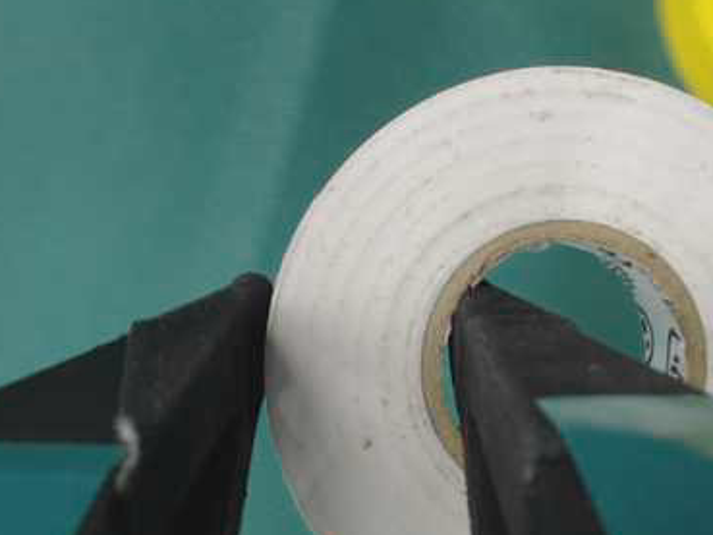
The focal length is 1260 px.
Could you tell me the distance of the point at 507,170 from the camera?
156 millimetres

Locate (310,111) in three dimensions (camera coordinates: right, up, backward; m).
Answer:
(-0.009, 0.031, -0.251)

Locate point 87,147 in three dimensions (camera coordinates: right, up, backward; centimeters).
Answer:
(-5.2, 2.3, -24.5)

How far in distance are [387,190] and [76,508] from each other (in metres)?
0.079

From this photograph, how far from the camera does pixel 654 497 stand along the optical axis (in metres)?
0.083

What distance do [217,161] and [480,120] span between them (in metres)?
0.101

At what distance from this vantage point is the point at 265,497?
0.241 metres

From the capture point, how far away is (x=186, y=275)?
24.4cm

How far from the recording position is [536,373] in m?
0.111

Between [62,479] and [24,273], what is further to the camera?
[24,273]

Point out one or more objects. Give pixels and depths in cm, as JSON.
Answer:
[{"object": "white tape", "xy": [657, 197], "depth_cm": 15.8}]

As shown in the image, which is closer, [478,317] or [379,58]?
[478,317]

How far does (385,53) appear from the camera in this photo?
25.4cm

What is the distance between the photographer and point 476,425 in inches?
4.96

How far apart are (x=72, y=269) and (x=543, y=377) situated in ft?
0.492

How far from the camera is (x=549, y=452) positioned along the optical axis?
0.094 m

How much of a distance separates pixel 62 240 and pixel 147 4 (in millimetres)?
50

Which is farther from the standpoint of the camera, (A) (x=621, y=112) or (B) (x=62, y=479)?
(A) (x=621, y=112)
